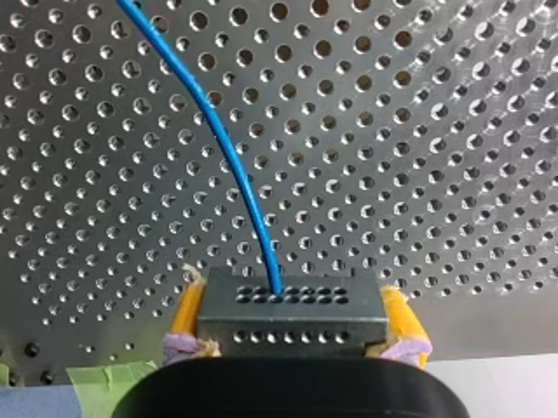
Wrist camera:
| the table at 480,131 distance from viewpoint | 0.291 meters |
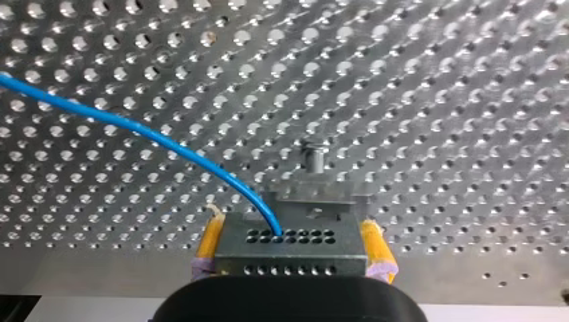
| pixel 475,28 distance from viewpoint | 0.225 meters |
